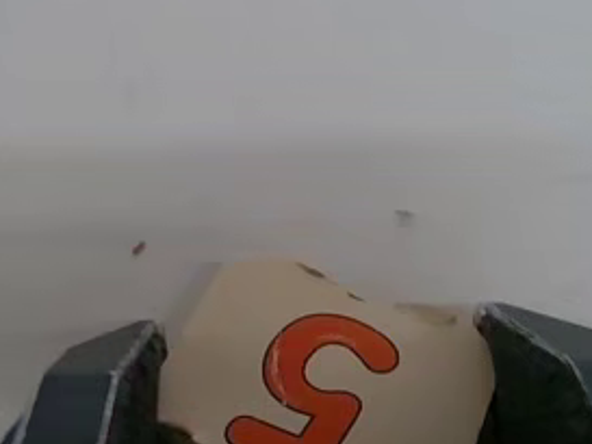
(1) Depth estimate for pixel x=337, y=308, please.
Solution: That's 10.2 centimeters.
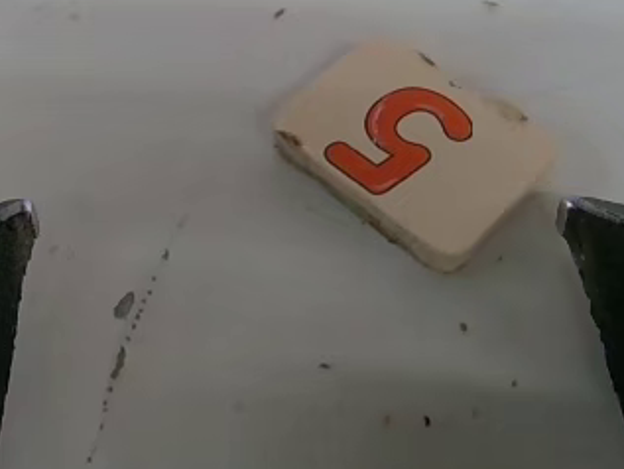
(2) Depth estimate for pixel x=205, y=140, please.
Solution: That's 12.1 centimeters.
